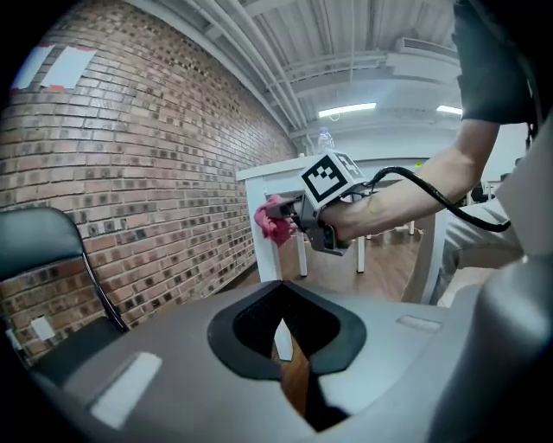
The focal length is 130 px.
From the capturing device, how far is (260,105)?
1766 millimetres

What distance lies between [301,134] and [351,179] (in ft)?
12.154

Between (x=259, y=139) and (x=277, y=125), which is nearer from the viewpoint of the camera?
(x=259, y=139)

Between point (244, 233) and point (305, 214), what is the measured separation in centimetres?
113.3

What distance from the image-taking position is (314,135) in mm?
3167

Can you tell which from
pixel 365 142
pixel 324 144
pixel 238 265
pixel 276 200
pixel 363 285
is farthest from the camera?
pixel 365 142

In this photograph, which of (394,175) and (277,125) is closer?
(394,175)

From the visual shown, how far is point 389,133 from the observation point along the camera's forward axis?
8.994 ft

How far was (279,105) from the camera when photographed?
227.0cm

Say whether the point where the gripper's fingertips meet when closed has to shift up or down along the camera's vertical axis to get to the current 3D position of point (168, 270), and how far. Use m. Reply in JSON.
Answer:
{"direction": "down", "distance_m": 0.243}

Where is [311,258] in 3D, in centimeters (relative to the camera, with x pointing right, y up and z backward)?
(37.9, -48.5, -148.3)

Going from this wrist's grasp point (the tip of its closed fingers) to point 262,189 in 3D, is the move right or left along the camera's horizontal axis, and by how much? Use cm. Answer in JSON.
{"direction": "left", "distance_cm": 5.2}

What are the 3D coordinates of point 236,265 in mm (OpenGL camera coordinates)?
(-389, -431, -1102)

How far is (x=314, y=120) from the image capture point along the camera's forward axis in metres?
2.987

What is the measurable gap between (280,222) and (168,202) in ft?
2.375

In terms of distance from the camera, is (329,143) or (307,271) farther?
(307,271)

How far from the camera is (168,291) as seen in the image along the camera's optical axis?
54.3 cm

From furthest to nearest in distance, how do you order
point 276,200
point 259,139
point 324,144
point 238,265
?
point 259,139, point 238,265, point 324,144, point 276,200

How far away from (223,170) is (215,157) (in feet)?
0.407

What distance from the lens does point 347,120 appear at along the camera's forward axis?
269.6 centimetres

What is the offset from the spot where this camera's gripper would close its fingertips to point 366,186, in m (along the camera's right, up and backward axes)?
(0.133, 0.104, -0.076)

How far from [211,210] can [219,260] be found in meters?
0.387

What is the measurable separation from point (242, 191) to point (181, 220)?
690 millimetres

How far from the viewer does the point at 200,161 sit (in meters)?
0.826

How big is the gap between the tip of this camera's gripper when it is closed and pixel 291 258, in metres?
1.530

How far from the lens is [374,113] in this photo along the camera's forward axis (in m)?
2.396

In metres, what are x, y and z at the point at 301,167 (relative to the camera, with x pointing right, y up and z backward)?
(0.050, 0.117, -0.291)
